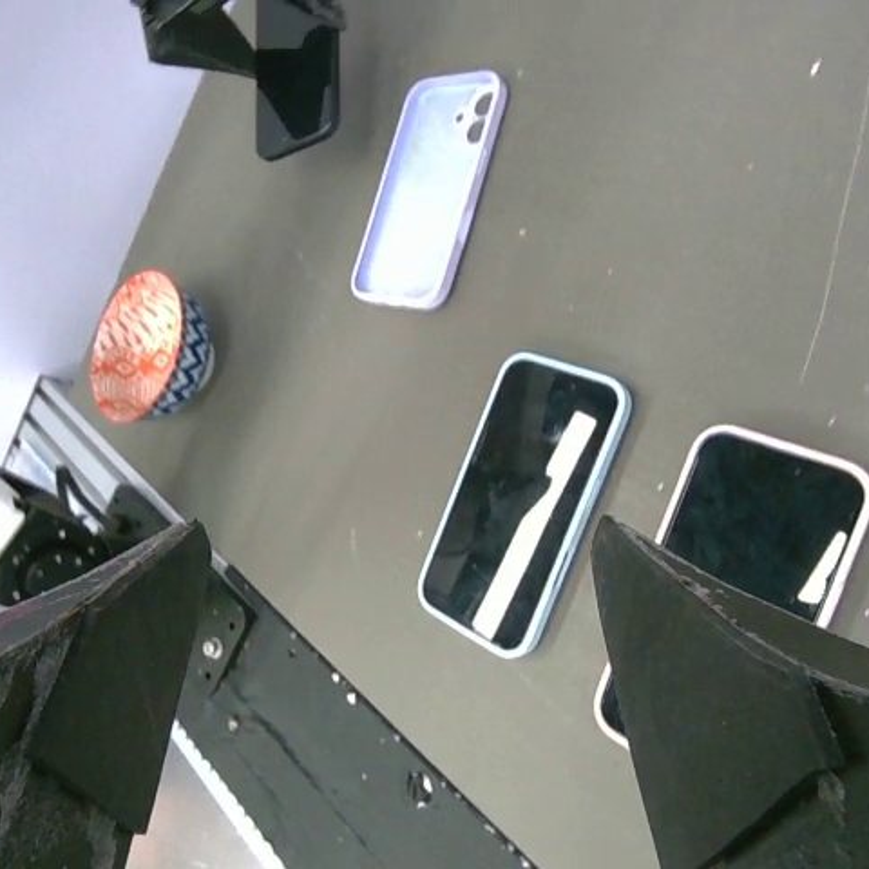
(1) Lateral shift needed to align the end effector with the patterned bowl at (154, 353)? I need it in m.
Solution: left 0.196 m
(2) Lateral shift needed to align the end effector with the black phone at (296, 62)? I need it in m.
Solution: left 0.074 m
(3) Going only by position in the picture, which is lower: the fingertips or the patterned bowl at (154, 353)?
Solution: the fingertips
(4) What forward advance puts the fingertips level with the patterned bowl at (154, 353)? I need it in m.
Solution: 0.318 m
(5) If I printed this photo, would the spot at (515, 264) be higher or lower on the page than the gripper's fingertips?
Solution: higher
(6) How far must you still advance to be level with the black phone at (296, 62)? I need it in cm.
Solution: 40.3 cm
